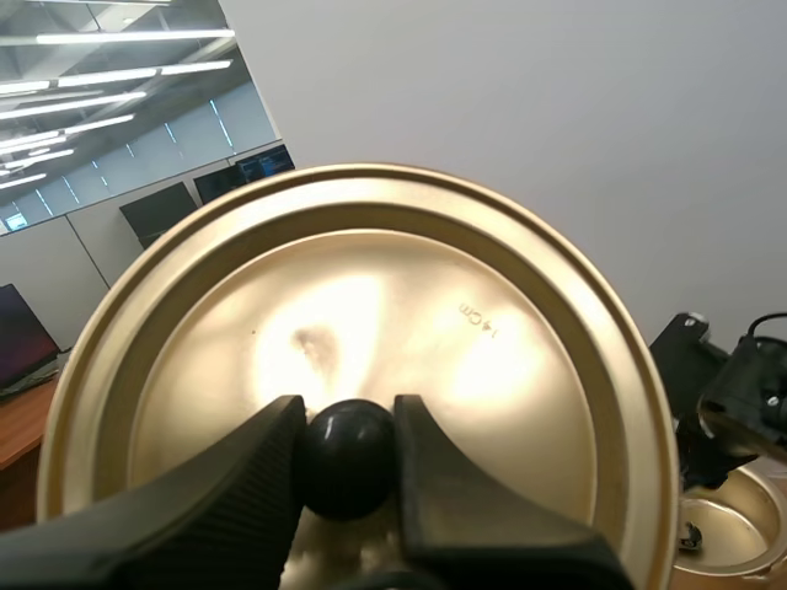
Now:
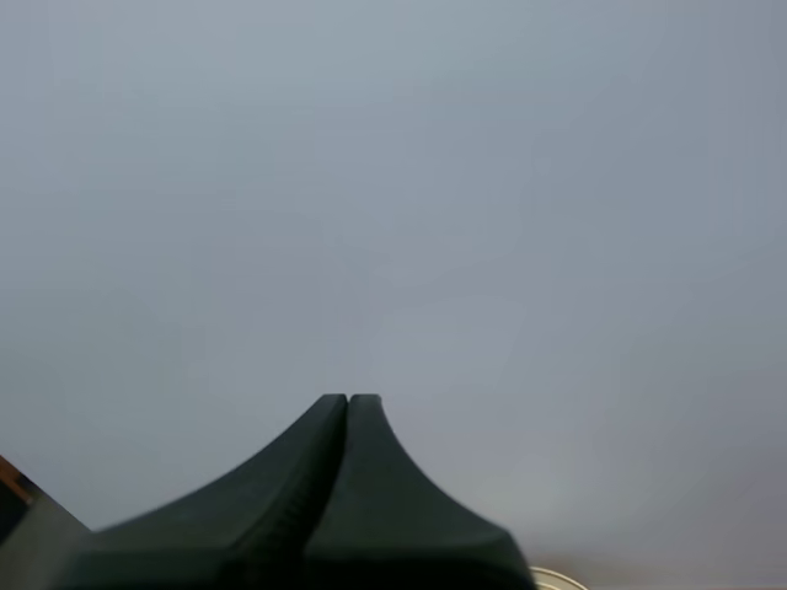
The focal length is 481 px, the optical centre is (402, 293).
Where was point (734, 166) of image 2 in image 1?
out of view
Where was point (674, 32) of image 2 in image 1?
out of view
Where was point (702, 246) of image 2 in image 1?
out of view
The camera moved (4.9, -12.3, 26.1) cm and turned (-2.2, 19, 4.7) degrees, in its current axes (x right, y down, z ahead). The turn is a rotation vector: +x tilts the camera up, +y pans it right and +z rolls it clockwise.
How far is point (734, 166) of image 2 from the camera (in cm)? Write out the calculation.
In image 1: out of view, so can't triangulate
Estimated depth ≈ 22.5 cm
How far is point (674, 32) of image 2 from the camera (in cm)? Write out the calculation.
In image 1: out of view, so can't triangulate
Estimated depth ≈ 19.8 cm
